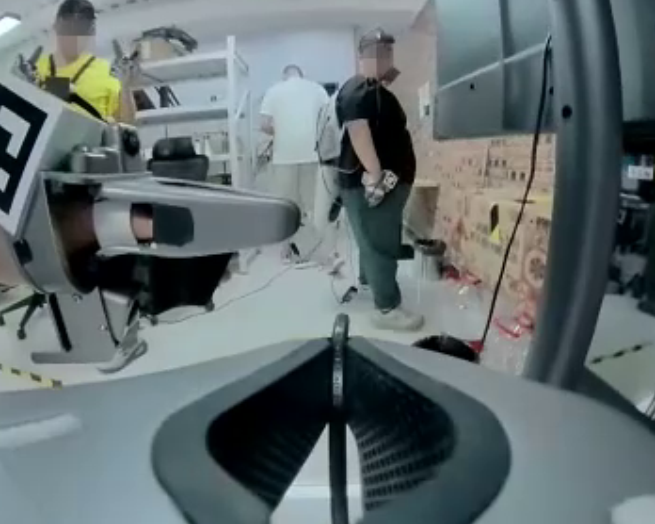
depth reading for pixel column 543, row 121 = 260 mm
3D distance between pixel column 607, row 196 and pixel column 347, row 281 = 1929 mm
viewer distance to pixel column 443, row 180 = 2017 mm
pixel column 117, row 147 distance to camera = 140 mm
